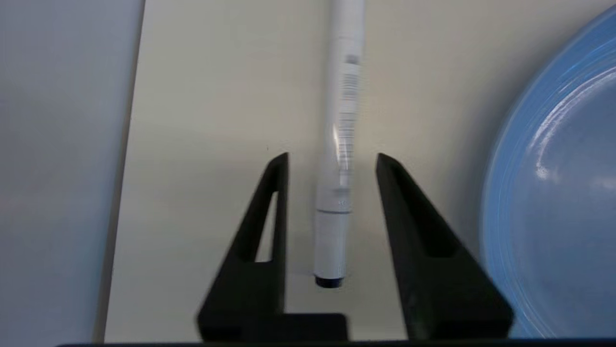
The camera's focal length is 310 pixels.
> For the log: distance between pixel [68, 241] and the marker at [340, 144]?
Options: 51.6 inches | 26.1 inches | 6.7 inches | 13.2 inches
6.7 inches
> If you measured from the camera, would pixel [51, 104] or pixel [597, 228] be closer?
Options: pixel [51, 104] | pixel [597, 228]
pixel [597, 228]
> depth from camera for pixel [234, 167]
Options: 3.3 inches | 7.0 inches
7.0 inches
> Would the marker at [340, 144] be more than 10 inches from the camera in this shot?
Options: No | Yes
No
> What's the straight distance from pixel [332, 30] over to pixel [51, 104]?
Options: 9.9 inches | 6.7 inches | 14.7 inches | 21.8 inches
6.7 inches
